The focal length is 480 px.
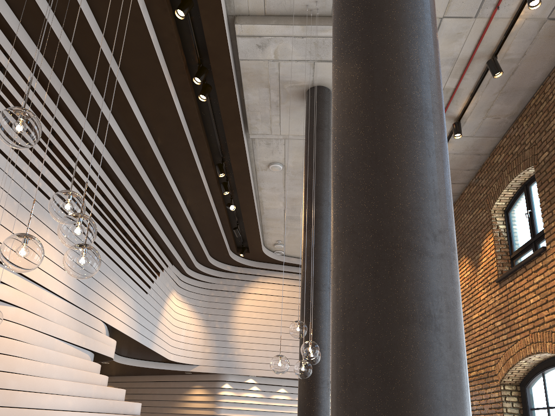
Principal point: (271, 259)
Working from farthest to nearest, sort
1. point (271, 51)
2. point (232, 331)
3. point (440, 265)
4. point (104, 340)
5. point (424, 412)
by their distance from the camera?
1. point (232, 331)
2. point (104, 340)
3. point (271, 51)
4. point (440, 265)
5. point (424, 412)

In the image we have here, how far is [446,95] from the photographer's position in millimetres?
7104

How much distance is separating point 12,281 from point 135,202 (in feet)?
12.7

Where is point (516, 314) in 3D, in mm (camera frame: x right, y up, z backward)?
(3760, -842, -7339)

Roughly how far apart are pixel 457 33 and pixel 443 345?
19.7 ft

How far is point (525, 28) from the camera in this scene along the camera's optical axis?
5.89 metres

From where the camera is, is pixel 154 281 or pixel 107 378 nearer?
pixel 107 378

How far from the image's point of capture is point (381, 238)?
132 centimetres

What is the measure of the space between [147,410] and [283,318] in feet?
16.7

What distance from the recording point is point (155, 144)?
26.2ft

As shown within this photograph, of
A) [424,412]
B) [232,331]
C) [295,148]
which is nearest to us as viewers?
[424,412]

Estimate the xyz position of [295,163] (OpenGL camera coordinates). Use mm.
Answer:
(443, 1833, -9135)

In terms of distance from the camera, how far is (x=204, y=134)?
8100 mm

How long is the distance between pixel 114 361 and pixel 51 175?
21.5ft

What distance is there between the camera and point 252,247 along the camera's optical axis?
1297 centimetres

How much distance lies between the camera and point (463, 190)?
9.82 metres

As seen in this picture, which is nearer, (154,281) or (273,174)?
(273,174)

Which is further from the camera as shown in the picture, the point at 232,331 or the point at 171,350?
the point at 232,331

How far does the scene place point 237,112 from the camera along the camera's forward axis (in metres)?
7.42

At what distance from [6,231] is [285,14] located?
13.5ft

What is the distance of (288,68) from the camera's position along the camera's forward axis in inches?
257

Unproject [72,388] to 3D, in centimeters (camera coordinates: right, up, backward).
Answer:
(-252, -163, -604)

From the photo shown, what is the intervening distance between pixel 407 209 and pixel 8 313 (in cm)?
518
